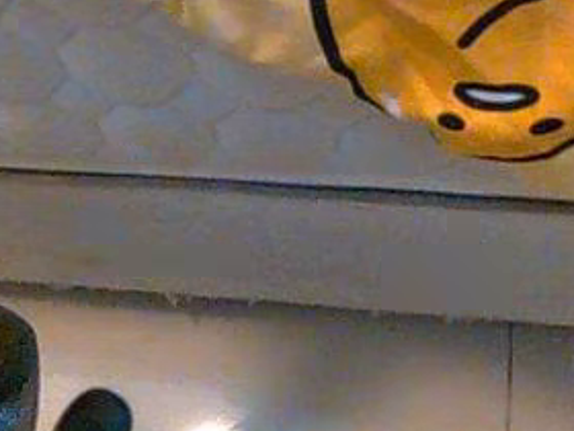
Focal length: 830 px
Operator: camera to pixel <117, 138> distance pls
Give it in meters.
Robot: About 0.45 meters
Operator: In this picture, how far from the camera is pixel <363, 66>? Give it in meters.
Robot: About 0.32 meters
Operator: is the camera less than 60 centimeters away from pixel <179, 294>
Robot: No
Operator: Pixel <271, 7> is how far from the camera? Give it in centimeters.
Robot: About 30 centimeters
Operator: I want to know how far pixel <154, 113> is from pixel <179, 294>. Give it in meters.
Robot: About 0.36 meters
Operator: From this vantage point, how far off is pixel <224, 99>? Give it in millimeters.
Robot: About 393 millimeters
